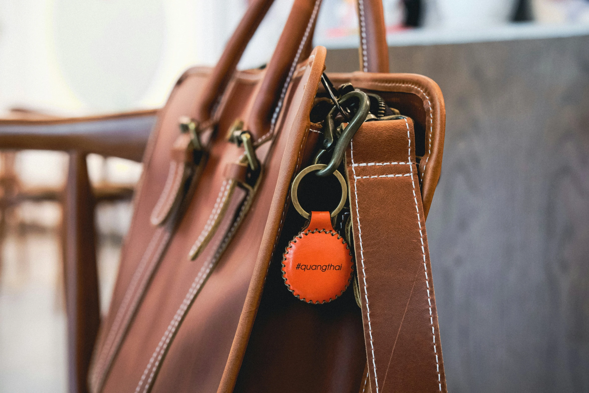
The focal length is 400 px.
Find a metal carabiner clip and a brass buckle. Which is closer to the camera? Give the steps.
Metal carabiner clip: at (344, 133), depth ≈ 21.9 cm
Brass buckle: at (244, 141), depth ≈ 28.3 cm
Depths: 21.9 < 28.3
Closer: metal carabiner clip
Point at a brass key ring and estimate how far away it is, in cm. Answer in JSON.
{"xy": [302, 175], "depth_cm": 21.8}
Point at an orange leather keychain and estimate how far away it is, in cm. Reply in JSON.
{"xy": [317, 253], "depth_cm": 21.9}
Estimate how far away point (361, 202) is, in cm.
22.0
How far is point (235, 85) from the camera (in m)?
0.417
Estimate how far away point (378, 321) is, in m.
0.214
